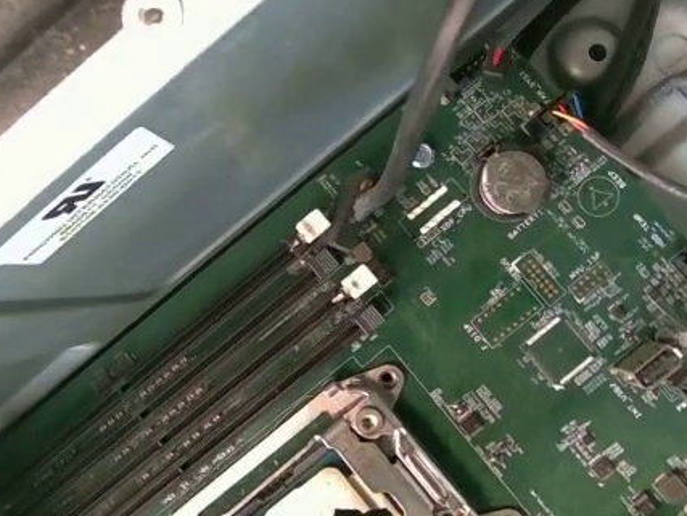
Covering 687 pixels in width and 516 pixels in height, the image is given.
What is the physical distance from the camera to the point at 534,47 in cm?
21.6

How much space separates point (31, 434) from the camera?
19.7 cm

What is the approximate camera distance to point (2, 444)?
0.20 meters

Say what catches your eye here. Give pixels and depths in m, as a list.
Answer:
- cover (391, 463): 0.191 m
- coin battery (515, 179): 0.195 m

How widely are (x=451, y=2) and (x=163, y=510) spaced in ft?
0.55

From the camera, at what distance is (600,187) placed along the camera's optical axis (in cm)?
20.1

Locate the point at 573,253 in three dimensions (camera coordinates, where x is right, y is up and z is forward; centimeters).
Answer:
(6.9, 0.2, 20.0)

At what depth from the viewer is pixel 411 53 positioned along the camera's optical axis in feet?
0.53

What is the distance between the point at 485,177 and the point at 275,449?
0.341 ft

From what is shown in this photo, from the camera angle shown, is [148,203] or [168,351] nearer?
[148,203]

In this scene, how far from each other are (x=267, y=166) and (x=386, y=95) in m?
0.05

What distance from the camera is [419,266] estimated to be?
200mm

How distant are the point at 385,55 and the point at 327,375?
0.10m

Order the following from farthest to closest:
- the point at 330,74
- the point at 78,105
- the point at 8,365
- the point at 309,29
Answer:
the point at 8,365 → the point at 330,74 → the point at 309,29 → the point at 78,105

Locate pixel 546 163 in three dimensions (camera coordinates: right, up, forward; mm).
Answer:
(61, 29, 200)

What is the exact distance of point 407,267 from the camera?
0.20 m

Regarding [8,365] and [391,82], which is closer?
[8,365]

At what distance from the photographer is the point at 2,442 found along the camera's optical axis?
197mm
